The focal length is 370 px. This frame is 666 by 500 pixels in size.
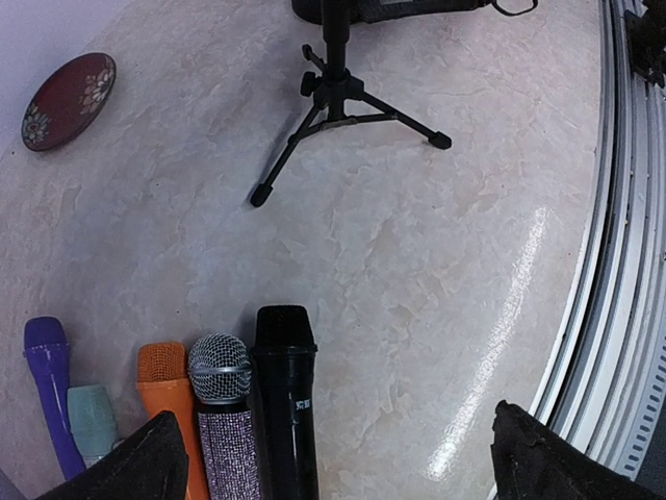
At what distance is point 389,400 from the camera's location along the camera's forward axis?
0.28 metres

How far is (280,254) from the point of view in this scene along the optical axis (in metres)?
0.31

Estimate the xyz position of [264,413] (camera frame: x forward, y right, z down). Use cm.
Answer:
(24.3, -5.0, 11.6)

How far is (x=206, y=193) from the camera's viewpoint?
33.1 centimetres

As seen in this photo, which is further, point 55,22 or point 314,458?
point 55,22

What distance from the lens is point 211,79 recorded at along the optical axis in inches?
14.66

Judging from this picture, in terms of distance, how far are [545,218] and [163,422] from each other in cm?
35.0

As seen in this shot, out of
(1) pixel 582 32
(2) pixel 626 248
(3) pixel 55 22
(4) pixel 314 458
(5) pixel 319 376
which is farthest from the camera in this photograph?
(1) pixel 582 32

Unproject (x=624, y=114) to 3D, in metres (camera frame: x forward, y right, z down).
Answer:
(0.358, 0.387, -0.181)

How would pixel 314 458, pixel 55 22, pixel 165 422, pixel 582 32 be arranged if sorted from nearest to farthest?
pixel 165 422
pixel 314 458
pixel 55 22
pixel 582 32

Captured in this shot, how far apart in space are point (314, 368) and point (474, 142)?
26.1 cm

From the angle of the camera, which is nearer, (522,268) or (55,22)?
(522,268)

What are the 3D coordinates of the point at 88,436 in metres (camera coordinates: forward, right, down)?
(0.229, -0.202, 0.153)

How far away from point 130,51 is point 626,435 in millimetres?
742

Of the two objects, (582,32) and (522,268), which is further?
(582,32)

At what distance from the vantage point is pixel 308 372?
9.91 inches

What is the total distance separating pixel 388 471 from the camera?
10.18 inches

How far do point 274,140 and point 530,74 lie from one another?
317mm

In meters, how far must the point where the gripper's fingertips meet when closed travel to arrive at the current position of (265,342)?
0.16

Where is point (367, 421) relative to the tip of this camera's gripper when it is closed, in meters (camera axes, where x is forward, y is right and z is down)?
(0.177, 0.026, 0.085)

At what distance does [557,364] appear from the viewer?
0.914 ft

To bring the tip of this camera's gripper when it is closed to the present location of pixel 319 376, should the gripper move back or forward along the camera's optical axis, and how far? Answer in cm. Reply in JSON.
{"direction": "forward", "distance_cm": 18.8}

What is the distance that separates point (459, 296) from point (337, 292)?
103 mm

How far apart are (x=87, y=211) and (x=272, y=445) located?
29.8 cm

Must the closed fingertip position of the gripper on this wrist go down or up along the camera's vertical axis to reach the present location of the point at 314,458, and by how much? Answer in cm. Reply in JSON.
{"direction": "down", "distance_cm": 10.4}

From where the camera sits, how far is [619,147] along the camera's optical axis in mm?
343

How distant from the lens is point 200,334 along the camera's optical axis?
0.963 ft
